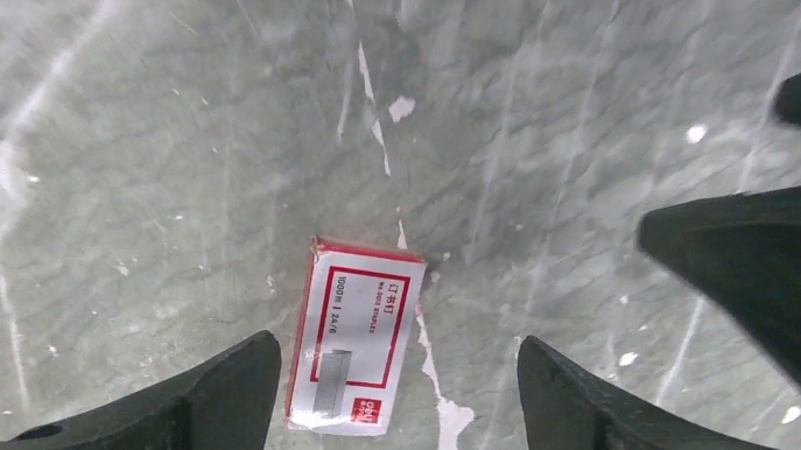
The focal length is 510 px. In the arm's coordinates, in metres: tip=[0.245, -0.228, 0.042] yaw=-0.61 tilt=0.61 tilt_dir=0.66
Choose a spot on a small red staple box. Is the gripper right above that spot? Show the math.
Small red staple box: at (353, 336)
Spot straight below the gripper: (384, 312)
Offset right in the picture ≈ -0.011 m
Offset up in the picture ≈ -0.007 m
Picture right, in the arm's axes = (cos(yaw), sin(yaw)) = (cos(-0.61), sin(-0.61)) = (0.820, -0.573)
Picture up, in the arm's axes = (-sin(yaw), cos(yaw)) = (0.573, 0.820)
Move = offset right * picture right + offset up * picture up = -0.011 * (0.820, -0.573) + (-0.007) * (0.573, 0.820) = (-0.013, 0.001) m
New position = tip + move = (0.245, -0.228) + (-0.013, 0.001) = (0.232, -0.227) m
Length of the move = sqrt((-0.013)^2 + 0.001^2) = 0.013 m
Lined up (within 0.02 m)? 0.013 < 0.02, so yes
